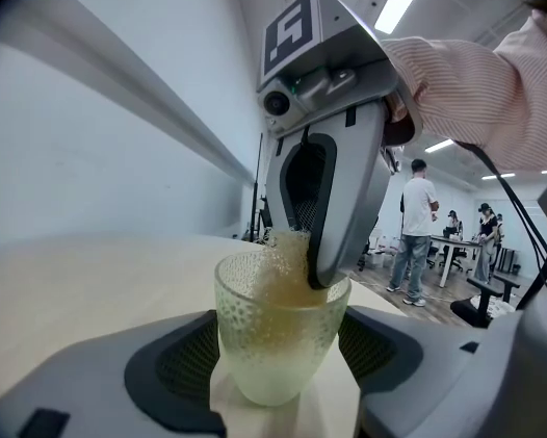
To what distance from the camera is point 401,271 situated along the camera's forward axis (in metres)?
1.69

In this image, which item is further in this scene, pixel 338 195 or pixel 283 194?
pixel 283 194

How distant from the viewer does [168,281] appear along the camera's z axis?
22.2 centimetres

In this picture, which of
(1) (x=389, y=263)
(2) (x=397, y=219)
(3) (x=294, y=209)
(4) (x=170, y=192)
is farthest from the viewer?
(2) (x=397, y=219)

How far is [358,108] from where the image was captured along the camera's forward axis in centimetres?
8.4

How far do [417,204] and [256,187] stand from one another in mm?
1905

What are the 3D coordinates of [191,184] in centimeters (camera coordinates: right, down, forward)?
(-69.2, -29.8, 125.3)

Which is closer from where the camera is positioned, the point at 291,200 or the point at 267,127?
the point at 291,200

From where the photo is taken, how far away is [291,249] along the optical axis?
0.10m

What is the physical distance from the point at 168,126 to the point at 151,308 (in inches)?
45.17

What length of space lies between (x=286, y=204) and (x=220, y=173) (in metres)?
1.91

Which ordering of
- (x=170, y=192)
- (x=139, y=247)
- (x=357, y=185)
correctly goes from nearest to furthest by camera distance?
(x=357, y=185) < (x=139, y=247) < (x=170, y=192)

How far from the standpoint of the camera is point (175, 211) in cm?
106.8

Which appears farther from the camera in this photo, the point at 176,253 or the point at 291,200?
the point at 176,253

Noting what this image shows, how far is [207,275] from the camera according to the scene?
274 millimetres

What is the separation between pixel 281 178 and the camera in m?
0.13

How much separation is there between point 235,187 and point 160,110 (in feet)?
5.67

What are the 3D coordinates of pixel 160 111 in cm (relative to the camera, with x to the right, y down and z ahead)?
(-68.2, -65.9, 74.7)

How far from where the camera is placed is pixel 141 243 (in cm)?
39.9

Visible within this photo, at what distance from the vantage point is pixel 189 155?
3.818ft

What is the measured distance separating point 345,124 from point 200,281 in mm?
287

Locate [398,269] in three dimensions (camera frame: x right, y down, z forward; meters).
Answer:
(1.720, 0.676, 1.716)

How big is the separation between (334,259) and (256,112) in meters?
3.03
